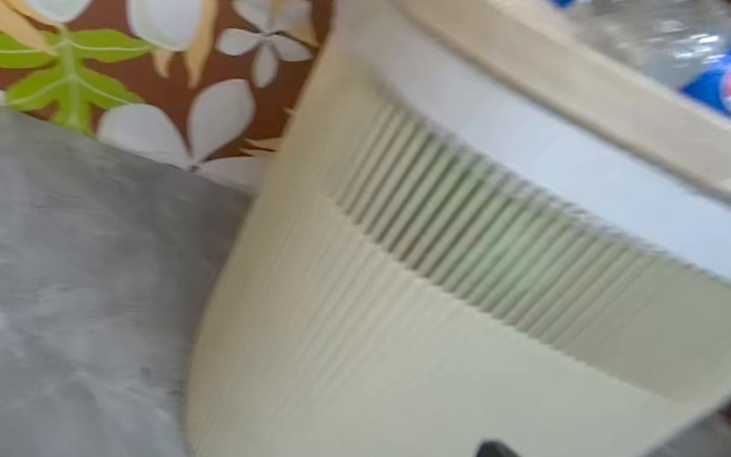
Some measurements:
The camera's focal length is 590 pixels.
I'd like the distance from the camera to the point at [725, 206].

251mm.

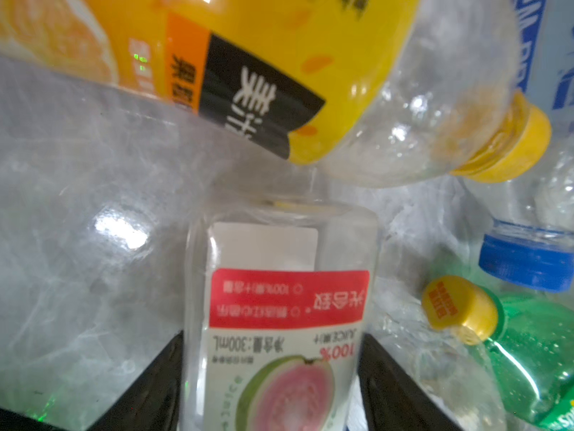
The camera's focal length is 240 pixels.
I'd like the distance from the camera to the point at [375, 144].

66mm.

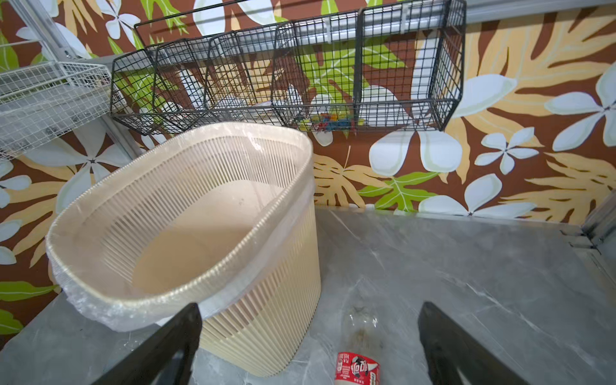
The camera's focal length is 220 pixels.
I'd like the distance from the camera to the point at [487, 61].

345mm.

